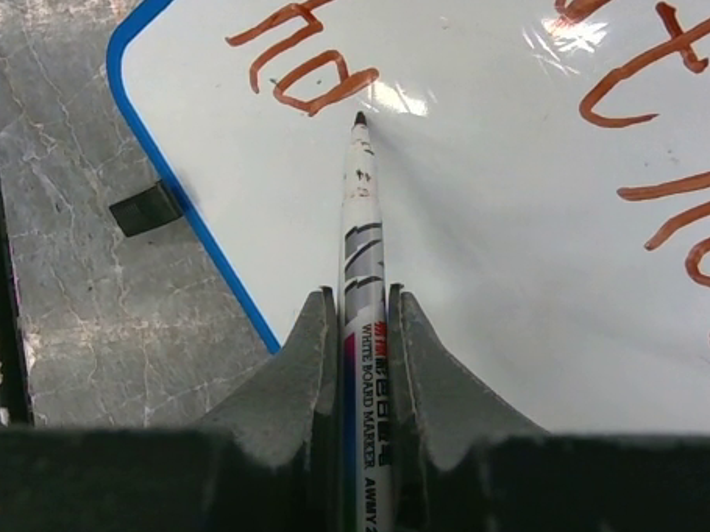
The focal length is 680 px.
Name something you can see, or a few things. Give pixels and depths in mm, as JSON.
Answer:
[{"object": "marker", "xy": [359, 220], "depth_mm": 151}]

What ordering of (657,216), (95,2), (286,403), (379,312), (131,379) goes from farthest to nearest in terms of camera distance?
(131,379) > (95,2) > (657,216) > (379,312) > (286,403)

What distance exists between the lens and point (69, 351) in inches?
10.13

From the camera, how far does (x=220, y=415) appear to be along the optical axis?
8.2 centimetres

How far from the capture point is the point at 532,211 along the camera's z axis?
0.554 feet

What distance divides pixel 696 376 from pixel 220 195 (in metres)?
0.15

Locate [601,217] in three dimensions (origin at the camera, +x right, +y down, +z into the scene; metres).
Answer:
(0.060, -0.012, 0.161)

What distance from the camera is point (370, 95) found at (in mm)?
176

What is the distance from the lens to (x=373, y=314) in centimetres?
12.2

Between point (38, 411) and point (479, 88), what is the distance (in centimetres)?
20.3

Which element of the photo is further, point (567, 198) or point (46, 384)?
point (46, 384)

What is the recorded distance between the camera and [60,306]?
0.835 ft

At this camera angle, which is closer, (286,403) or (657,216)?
(286,403)

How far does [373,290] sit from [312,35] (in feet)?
0.26

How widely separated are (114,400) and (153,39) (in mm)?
136

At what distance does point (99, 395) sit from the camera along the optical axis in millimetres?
261

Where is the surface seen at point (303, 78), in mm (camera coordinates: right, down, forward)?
(-14, -52, 184)

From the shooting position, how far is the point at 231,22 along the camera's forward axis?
187mm
